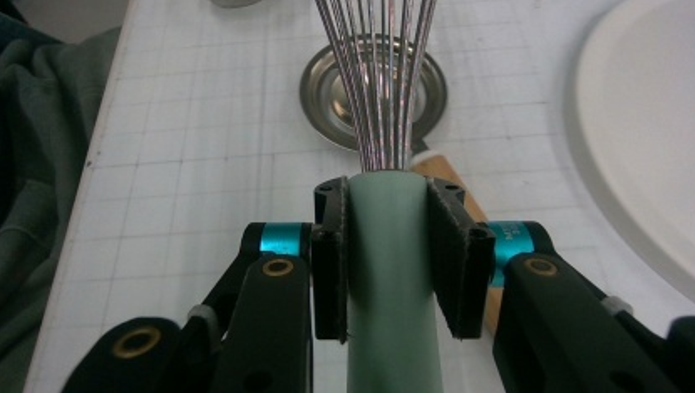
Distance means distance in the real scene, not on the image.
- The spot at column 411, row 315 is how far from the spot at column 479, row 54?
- Approximately 173 millimetres.
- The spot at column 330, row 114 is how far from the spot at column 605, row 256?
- Approximately 138 millimetres.
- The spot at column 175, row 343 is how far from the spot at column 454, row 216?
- Approximately 57 millimetres.
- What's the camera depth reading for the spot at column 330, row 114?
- It's 179 millimetres away.
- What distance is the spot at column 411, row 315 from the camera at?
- Roughly 83 millimetres.
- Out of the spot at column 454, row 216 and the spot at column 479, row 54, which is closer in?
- That's the spot at column 454, row 216.
